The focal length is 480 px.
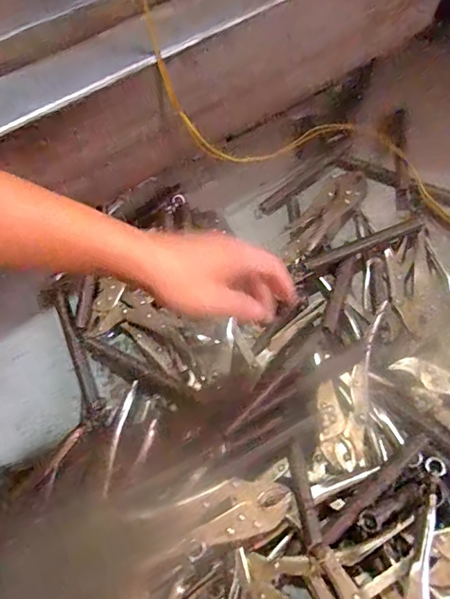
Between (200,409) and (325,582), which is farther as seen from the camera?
(200,409)

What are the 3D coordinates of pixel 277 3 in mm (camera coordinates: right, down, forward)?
(65, -363, 587)

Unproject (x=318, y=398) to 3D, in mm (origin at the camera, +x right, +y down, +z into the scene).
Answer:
(116, 123, 596)

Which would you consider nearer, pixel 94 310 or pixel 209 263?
pixel 209 263

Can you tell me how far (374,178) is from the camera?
0.785m

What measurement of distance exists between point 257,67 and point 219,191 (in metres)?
0.223

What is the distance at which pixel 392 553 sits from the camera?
20.25 inches

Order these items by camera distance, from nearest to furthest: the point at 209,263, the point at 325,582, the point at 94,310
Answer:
the point at 209,263 < the point at 325,582 < the point at 94,310

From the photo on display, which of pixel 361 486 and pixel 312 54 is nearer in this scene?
pixel 361 486

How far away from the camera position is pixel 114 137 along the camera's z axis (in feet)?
1.963

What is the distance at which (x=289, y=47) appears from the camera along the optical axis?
0.626m

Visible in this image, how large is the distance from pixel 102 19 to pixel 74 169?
177mm

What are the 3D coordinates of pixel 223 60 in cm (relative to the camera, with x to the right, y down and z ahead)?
(-0.2, -29.6, 59.3)

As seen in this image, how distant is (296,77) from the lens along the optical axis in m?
0.685

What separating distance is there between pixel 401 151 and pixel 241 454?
0.562 metres

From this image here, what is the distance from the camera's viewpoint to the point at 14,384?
0.688 metres

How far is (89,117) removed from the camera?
1.843ft

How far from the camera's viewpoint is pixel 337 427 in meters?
0.593

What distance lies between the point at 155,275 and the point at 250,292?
87 mm

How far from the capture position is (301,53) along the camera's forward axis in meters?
0.649

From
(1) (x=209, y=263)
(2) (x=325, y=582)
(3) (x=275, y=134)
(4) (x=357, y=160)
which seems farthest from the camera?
(3) (x=275, y=134)

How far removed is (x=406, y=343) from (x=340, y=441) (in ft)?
0.587

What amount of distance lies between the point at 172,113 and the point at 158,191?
0.219 metres
